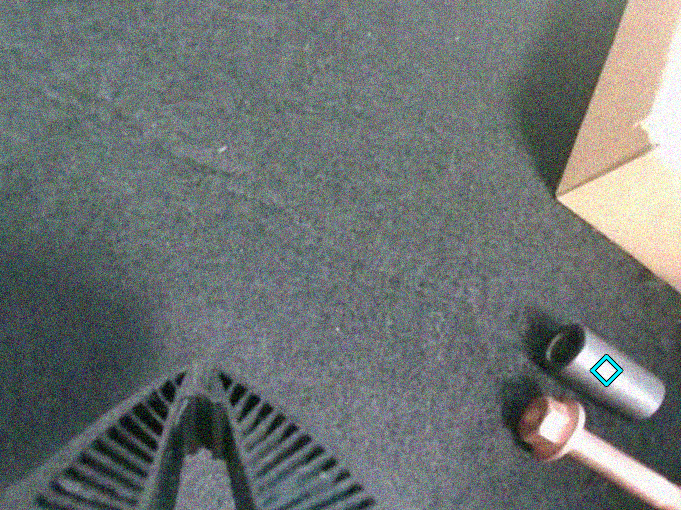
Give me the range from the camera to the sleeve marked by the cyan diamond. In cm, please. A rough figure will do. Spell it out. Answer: Seventeen centimetres.
